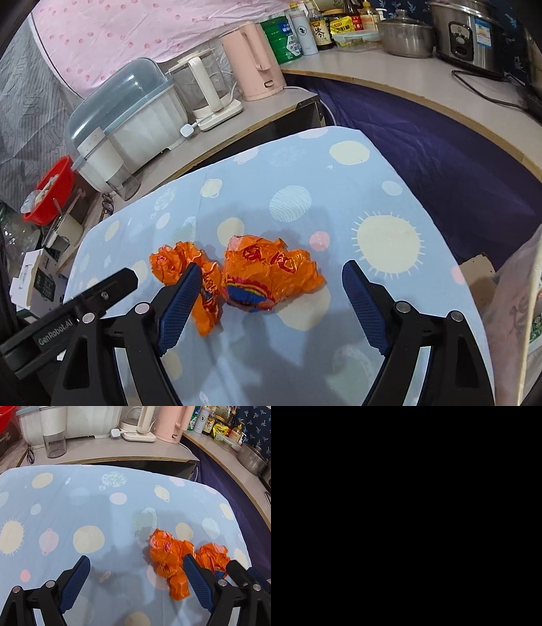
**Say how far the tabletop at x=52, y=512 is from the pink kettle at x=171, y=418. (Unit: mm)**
571

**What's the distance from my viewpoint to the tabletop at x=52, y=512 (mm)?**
195

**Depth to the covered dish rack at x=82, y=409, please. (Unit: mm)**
304

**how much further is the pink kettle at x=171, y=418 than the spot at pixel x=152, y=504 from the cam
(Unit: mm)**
213

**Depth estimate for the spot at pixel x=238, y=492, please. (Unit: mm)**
441

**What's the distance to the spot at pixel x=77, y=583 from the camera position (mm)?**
85

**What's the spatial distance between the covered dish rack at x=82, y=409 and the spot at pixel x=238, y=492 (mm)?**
660

